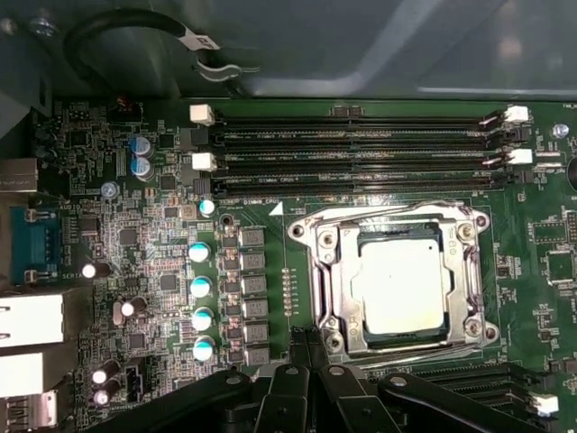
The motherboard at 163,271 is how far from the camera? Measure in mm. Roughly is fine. 160 mm.
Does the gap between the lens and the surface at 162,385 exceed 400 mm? No.
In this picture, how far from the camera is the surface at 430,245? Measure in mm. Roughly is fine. 170 mm.
